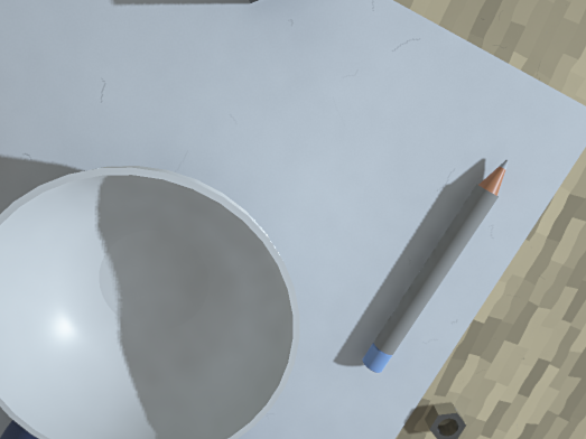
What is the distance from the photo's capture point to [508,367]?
0.33 m

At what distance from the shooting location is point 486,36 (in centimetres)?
27.2

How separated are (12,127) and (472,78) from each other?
22.7cm

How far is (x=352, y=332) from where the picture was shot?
0.31m

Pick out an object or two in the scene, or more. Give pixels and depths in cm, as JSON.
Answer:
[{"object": "marker", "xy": [435, 270], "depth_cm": 29.3}, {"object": "nut", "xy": [448, 428], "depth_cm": 33.5}, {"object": "bowl", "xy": [130, 316], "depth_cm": 29.7}]

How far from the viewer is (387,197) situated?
291 millimetres

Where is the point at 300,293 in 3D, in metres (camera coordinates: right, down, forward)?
(0.004, 0.041, 0.305)

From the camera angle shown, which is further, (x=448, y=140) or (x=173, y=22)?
(x=448, y=140)

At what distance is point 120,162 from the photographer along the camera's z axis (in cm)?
27.6

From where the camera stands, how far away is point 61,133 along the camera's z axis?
27.0 centimetres

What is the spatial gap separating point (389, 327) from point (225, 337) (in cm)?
9.0

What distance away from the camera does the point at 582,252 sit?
31.0 centimetres

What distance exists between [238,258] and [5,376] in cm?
12.3

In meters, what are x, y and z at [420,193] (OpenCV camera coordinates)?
(0.067, -0.014, 0.292)

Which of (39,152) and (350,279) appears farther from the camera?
(350,279)

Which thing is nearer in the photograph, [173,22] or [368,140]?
[173,22]

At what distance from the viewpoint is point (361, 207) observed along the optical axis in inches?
11.50

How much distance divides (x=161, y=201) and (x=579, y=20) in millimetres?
222
